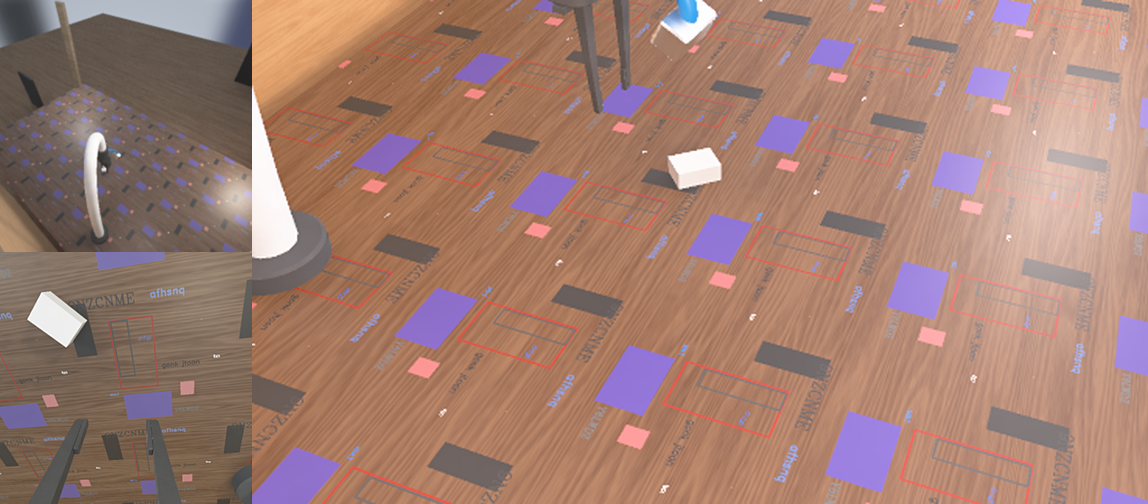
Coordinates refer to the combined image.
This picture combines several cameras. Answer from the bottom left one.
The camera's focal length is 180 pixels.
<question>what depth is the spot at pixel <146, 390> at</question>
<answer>0.221 meters</answer>
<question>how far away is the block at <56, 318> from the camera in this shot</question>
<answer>0.172 meters</answer>
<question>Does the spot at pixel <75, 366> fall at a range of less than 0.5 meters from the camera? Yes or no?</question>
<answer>yes</answer>
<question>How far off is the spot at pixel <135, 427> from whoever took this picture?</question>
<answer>0.250 meters</answer>
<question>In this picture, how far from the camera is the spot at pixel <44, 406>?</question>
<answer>0.244 meters</answer>
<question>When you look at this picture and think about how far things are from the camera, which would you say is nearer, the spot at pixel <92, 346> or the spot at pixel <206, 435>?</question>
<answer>the spot at pixel <92, 346></answer>
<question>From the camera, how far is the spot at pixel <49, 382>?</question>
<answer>0.226 meters</answer>
